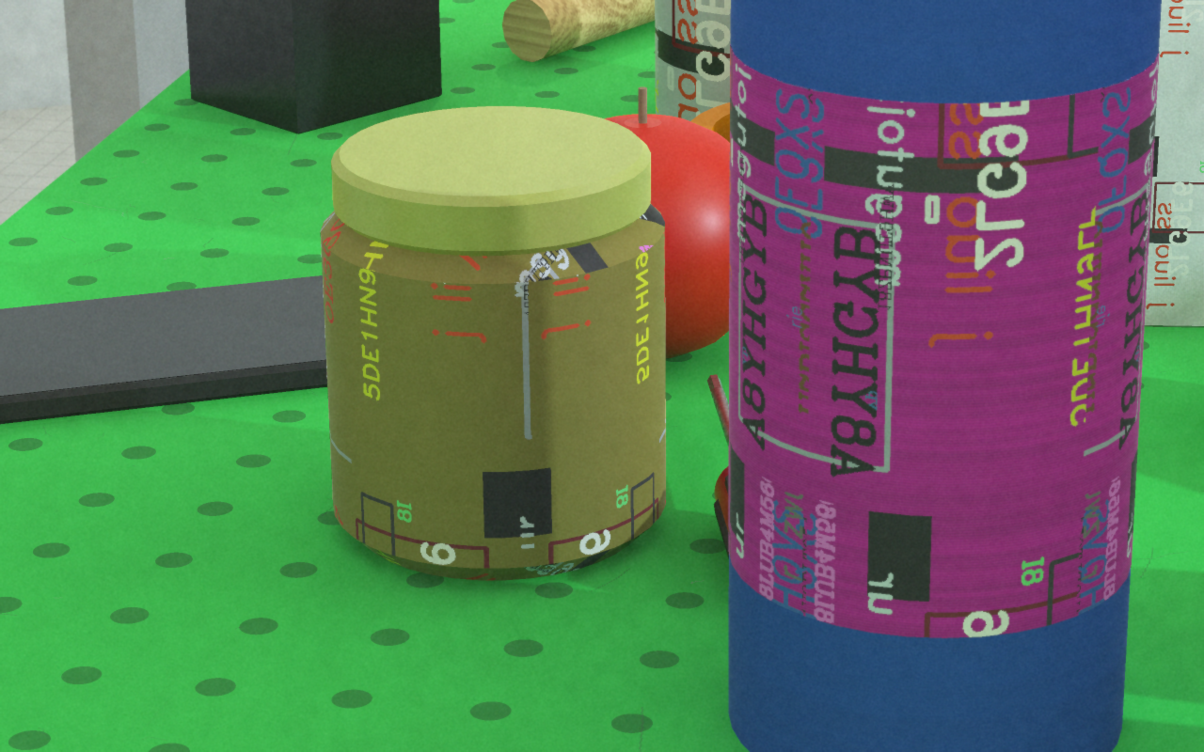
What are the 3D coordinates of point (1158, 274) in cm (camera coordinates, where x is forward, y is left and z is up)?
(93.0, -16.4, 3.0)

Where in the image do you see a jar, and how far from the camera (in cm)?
(495, 341), 74.7 cm

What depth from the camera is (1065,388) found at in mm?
640

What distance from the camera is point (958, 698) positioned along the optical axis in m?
0.659

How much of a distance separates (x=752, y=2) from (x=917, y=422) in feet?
0.298

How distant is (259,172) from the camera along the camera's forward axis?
3.575 ft

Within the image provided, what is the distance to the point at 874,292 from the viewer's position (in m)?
0.629

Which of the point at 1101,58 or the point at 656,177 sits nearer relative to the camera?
the point at 1101,58

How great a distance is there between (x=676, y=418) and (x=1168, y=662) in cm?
18.9

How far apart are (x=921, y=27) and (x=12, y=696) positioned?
26.7 centimetres

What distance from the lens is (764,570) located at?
670 millimetres

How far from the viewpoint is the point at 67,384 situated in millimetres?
881

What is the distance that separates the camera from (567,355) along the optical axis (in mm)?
753

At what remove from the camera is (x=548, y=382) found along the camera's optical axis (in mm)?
754

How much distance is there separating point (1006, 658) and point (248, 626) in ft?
0.639

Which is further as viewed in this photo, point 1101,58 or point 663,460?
point 663,460

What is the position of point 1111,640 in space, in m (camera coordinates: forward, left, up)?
(0.676, -0.109, -0.057)

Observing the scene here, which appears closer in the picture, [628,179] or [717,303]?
[628,179]
